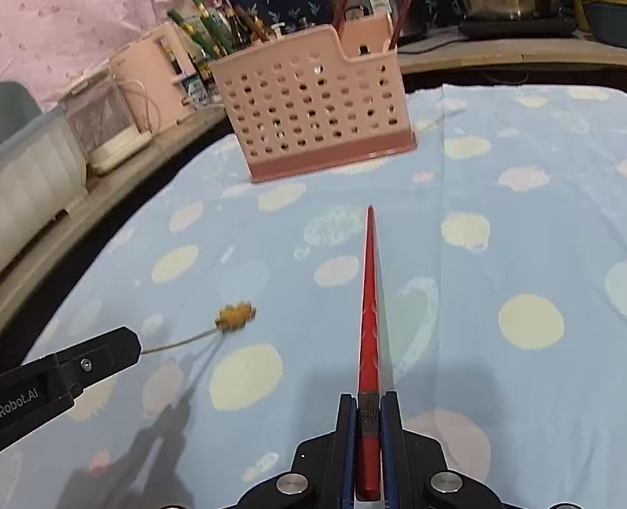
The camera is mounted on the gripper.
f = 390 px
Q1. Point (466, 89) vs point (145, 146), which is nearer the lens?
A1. Point (466, 89).

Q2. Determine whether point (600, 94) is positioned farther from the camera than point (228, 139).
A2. Nope.

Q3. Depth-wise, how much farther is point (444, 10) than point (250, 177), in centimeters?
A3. Approx. 61.1 centimeters.

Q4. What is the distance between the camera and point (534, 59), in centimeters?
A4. Approx. 56.3 centimeters.

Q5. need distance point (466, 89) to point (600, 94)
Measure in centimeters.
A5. Approx. 19.7 centimeters.

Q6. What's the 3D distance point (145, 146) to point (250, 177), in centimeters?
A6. Approx. 45.4 centimeters.

